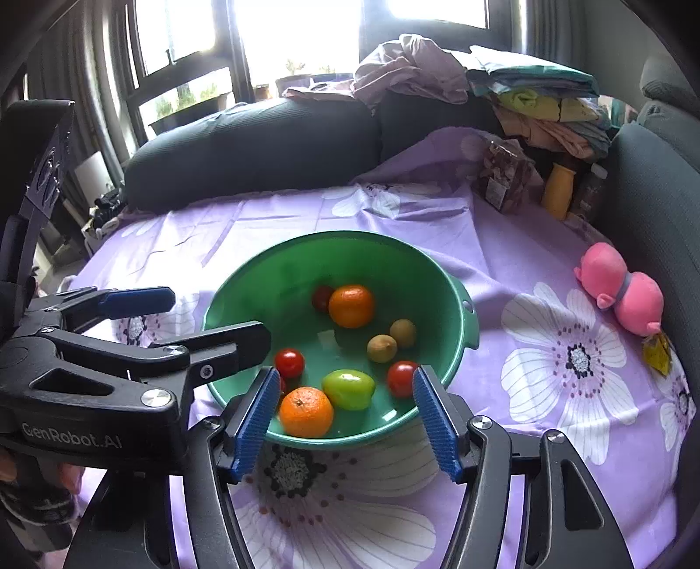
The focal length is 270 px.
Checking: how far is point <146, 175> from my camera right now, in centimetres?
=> 53.7 cm
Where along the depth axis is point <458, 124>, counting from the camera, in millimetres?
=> 438 mm
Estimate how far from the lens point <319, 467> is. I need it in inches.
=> 7.0 in
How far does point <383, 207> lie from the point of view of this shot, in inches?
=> 16.7 in
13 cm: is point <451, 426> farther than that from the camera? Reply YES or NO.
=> NO
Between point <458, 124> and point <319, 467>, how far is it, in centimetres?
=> 61.0 cm
